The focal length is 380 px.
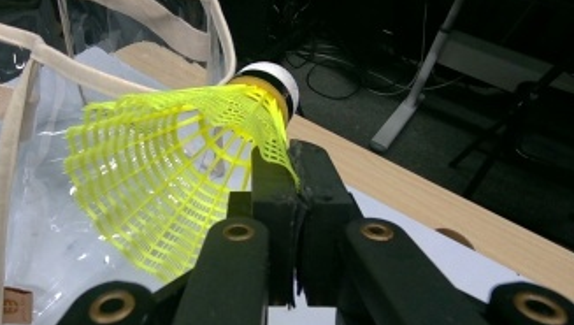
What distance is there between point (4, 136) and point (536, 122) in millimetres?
1103

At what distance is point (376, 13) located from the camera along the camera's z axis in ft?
5.602

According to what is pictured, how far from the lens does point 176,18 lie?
0.954 ft

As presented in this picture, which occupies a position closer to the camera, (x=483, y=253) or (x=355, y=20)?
(x=483, y=253)

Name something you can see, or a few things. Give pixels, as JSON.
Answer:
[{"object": "yellow shuttlecock", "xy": [171, 176]}]

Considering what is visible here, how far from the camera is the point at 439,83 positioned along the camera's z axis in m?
1.717

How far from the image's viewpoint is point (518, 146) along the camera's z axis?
98.7cm

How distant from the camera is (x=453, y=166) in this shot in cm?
150.3

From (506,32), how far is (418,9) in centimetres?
36.1

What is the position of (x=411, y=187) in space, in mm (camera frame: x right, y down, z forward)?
(149, 29, 478)

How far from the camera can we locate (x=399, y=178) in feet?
1.588

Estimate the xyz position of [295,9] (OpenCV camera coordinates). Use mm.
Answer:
(40, -753, 1860)

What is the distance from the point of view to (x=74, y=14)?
363 mm

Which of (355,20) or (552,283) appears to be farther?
(355,20)

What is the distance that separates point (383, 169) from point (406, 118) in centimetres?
122.5

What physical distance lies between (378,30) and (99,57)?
1484 mm

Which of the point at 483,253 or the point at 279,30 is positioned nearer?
the point at 483,253

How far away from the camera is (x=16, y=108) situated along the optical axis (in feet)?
0.650
